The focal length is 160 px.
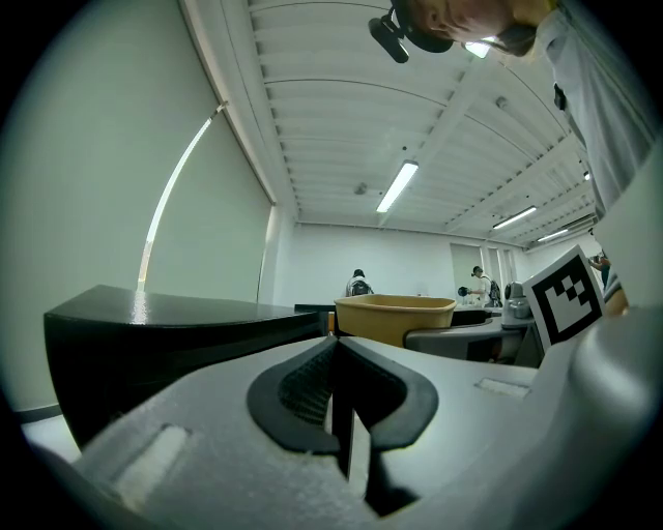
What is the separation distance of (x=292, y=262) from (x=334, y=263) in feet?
2.92

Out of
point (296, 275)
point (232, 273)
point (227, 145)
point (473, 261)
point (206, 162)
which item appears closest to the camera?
point (206, 162)

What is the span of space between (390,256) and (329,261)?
1378 millimetres

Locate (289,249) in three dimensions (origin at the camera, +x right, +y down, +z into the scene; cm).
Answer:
(-87.8, -25.0, 307.4)

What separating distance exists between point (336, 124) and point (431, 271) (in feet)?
11.70

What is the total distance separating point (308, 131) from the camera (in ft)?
4.95

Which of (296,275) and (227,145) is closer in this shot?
(227,145)

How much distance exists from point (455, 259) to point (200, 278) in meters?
5.02

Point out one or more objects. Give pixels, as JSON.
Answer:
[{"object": "container", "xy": [396, 317]}]

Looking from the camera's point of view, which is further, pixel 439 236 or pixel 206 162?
pixel 439 236

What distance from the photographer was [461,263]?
355.2cm

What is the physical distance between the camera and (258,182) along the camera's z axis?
186.5 centimetres

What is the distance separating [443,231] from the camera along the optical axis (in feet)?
11.53

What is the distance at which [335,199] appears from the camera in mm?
2871

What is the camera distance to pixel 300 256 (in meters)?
3.33

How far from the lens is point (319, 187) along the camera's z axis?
8.379 ft

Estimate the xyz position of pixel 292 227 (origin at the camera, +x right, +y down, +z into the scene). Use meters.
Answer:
(-0.864, -0.753, 3.233)

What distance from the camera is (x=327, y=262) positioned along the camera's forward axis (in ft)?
10.93
